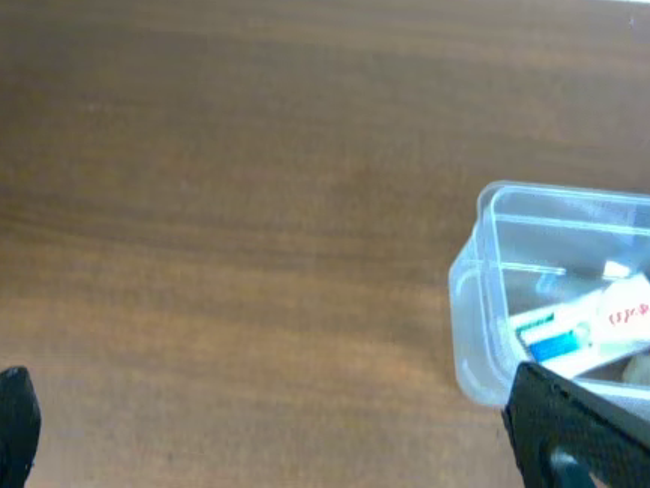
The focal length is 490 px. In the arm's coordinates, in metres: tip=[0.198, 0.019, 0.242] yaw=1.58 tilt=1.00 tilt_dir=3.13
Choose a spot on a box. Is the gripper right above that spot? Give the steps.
Box: at (562, 240)
Spot straight below the gripper: (260, 476)
Gap right in the picture ≈ 0.220 m
Gap up in the picture ≈ 0.154 m
Picture right, in the arm's axes = (cos(yaw), sin(yaw)) = (cos(1.58), sin(1.58)) = (-0.009, 1.000)
Picture up, in the arm's axes = (-sin(yaw), cos(yaw)) = (-1.000, -0.009)
Move = gap right · picture right + gap up · picture up = 0.220 · (-0.009, 1.000) + 0.154 · (-1.000, -0.009) = (-0.156, 0.219) m
Goal = tip + move = (0.198, 0.019) + (-0.156, 0.219) = (0.042, 0.238) m
Distance to move = √((-0.156)² + 0.219²) = 0.269 m
Lined up (within 0.02 m)? 0.269 ≥ 0.02, so no
